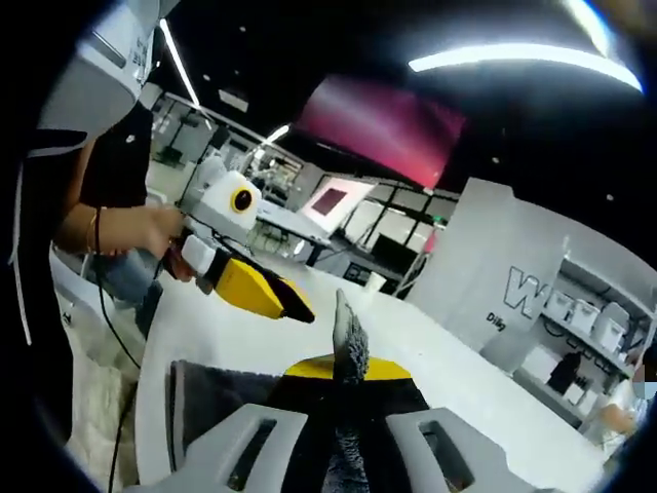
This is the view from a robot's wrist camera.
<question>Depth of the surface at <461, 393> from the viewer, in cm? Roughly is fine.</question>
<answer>Somewhere near 39 centimetres.</answer>
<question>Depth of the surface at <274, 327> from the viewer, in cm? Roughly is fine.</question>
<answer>Somewhere near 33 centimetres.</answer>
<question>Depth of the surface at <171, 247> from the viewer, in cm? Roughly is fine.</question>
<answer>Somewhere near 19 centimetres.</answer>
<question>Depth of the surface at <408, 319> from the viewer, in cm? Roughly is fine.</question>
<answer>Somewhere near 84 centimetres.</answer>
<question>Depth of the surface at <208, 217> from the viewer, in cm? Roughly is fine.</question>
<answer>Somewhere near 18 centimetres.</answer>
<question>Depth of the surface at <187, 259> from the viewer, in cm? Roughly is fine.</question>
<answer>Somewhere near 15 centimetres.</answer>
